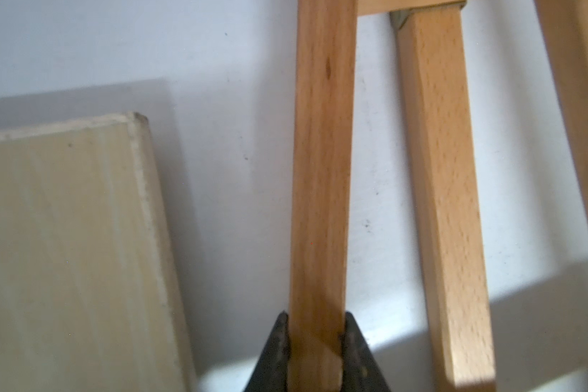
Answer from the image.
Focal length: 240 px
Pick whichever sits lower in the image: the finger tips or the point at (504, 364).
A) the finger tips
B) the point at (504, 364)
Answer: B
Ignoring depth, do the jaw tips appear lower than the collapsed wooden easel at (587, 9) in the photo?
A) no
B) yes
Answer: B
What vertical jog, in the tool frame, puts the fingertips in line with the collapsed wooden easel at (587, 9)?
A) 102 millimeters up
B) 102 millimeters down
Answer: A
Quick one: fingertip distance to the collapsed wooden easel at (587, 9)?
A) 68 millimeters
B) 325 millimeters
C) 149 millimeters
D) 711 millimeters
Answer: C
